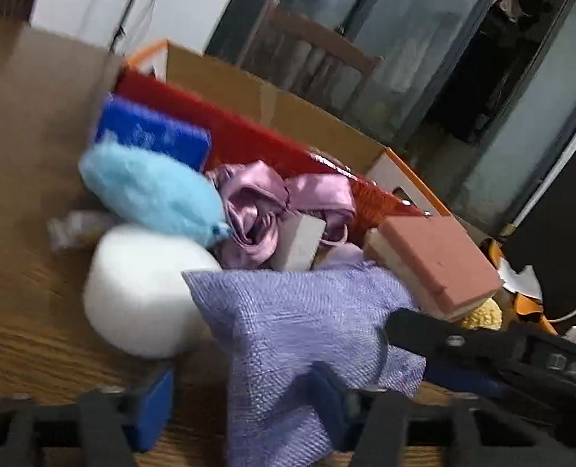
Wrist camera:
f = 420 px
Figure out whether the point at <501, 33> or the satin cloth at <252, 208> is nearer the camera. the satin cloth at <252, 208>
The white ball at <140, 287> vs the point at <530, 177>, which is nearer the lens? the white ball at <140, 287>
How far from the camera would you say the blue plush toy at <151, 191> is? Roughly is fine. 180 mm
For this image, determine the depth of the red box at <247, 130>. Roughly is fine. 270 mm
